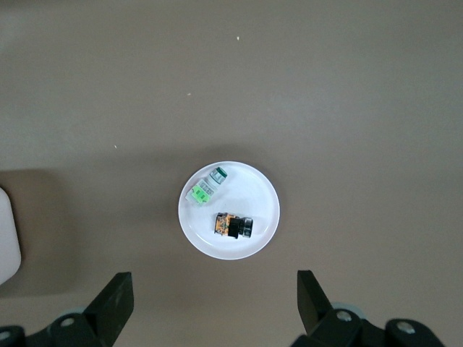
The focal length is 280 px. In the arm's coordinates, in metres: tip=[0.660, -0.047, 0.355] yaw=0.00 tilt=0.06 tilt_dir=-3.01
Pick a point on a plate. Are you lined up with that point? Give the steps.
Plate: at (247, 194)
Going straight down, the gripper lands at: (237, 183)
Error right in the image: about 0.018 m
Error up in the image: about -0.022 m
Image right, in the arm's axes = (cos(yaw), sin(yaw)) = (cos(0.00), sin(0.00)) = (1.000, 0.000)
Image up, in the arm's axes = (-sin(yaw), cos(yaw)) = (0.000, 1.000)
Move = error right * image right + error up * image up = 0.018 * (1.000, 0.000) + (-0.022) * (0.000, 1.000) = (0.018, -0.022) m
New position = tip + move = (0.660, -0.047) + (0.018, -0.022) = (0.678, -0.069) m
Length of the move = sqrt(0.018^2 + (-0.022)^2) = 0.028 m
Lined up (within 0.02 m)? 0.028 >= 0.02, so no
